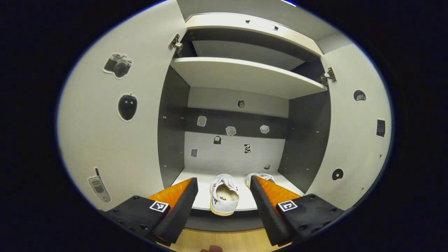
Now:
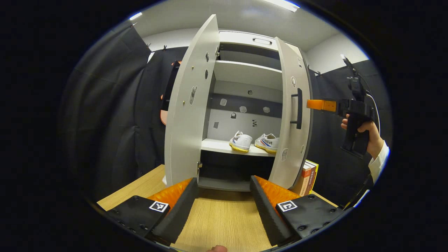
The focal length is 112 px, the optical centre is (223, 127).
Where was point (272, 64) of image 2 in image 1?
[276, 61]
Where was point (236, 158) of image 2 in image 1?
hidden
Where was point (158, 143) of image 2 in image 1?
hidden
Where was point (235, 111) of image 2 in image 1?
[220, 133]
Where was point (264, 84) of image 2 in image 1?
[263, 92]
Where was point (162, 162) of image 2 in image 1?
hidden
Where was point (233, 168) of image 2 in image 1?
hidden
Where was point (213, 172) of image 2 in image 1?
hidden
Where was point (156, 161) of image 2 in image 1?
hidden
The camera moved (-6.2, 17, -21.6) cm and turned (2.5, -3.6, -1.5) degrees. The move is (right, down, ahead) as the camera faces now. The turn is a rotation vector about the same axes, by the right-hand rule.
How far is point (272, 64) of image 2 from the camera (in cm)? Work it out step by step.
In image 1: (276, 61)
Lens distortion: too large to triangulate
Depth ≈ 57.5 cm
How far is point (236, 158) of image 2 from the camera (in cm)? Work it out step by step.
In image 1: hidden, so can't triangulate
Depth ≈ 68.8 cm
